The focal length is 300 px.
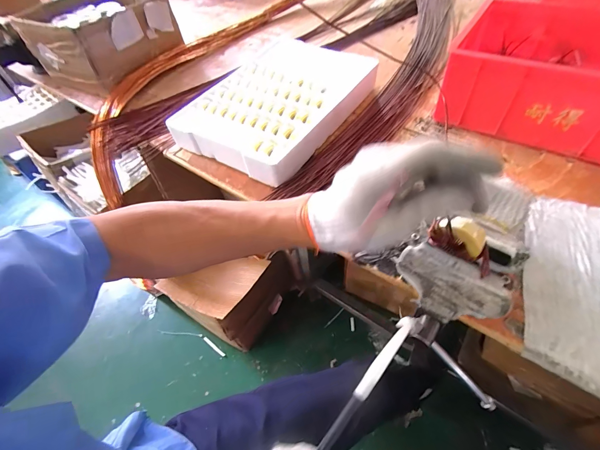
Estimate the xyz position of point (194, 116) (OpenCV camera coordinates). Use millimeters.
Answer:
(-226, -233, 647)

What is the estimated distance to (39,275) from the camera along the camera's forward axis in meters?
0.23

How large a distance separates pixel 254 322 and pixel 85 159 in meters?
0.86

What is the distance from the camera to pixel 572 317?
14.99 inches

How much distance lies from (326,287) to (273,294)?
0.647 ft

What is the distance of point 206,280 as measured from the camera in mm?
945

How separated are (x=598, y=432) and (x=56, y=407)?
1.23 metres

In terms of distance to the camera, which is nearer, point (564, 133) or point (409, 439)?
point (564, 133)

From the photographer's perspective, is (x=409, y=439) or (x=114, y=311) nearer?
(x=409, y=439)

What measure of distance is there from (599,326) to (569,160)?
1.053 ft

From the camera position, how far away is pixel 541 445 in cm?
88.0

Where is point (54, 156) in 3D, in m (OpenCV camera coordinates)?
(-1.099, -0.308, 1.354)

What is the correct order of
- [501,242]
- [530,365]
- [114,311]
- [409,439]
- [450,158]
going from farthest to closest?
1. [114,311]
2. [409,439]
3. [530,365]
4. [501,242]
5. [450,158]

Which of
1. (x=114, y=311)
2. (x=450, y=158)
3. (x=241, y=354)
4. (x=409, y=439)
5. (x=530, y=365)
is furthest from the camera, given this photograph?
(x=114, y=311)

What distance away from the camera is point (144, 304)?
1.29 m

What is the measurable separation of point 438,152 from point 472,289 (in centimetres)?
15.5

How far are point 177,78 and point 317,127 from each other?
0.57m

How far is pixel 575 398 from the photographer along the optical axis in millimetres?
745

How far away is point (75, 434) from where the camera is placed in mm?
240

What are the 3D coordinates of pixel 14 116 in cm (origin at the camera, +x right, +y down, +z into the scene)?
(-153.0, -58.0, 161.8)

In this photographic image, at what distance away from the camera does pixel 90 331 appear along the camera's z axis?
4.002 ft

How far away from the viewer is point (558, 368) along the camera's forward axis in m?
0.35

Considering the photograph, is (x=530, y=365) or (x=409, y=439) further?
(x=409, y=439)
